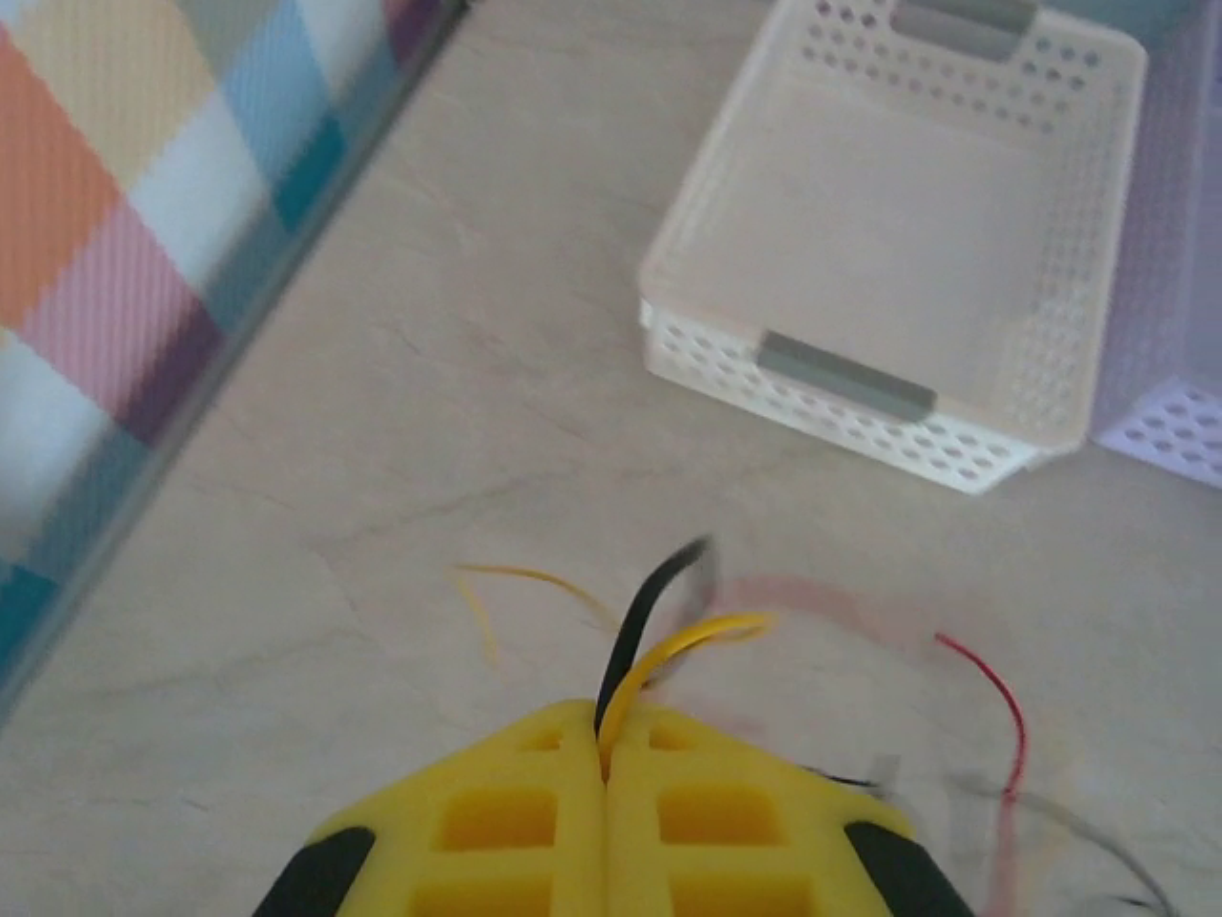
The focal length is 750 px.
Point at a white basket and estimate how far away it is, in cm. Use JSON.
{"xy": [881, 262], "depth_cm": 45.5}
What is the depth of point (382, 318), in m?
0.43
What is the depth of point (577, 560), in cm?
37.6
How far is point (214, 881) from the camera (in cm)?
31.3
